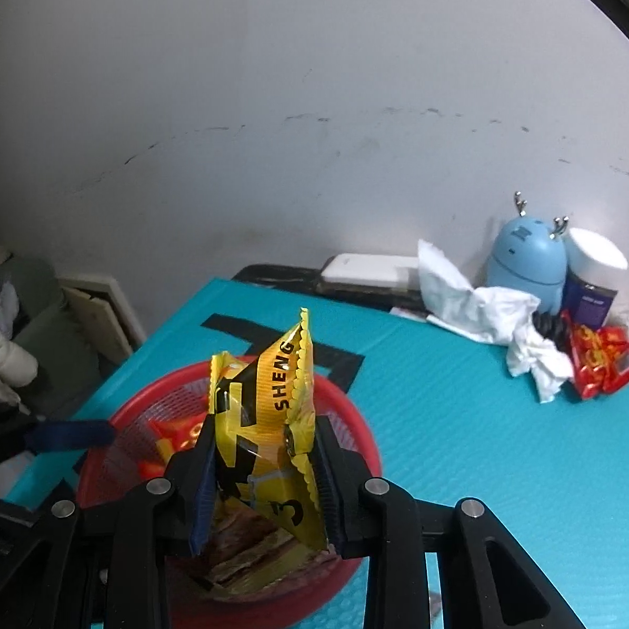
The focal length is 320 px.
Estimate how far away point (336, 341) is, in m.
0.295
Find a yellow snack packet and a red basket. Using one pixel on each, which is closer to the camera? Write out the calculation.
Yellow snack packet: pixel (262, 401), depth ≈ 9.8 cm
Red basket: pixel (110, 472), depth ≈ 18.8 cm
Depths: 9.8 < 18.8
Closer to the camera: yellow snack packet
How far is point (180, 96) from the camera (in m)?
0.333
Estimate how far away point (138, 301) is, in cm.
75.1
